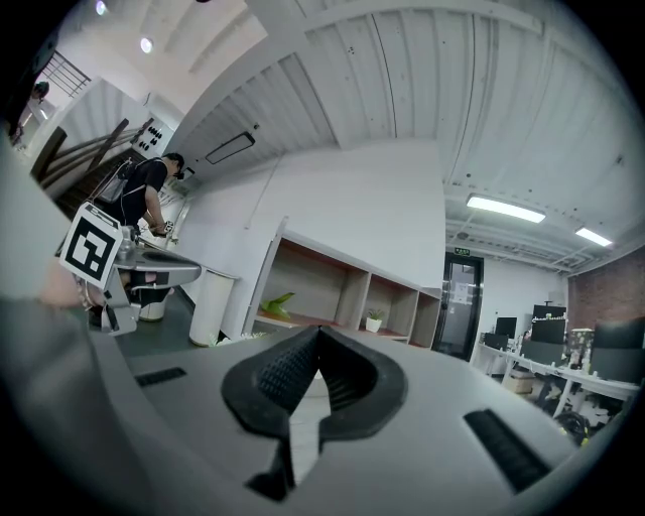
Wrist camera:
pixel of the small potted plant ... 374,320
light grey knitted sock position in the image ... Not in frame.
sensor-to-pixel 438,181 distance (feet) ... 3.3
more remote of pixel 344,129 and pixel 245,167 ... pixel 245,167
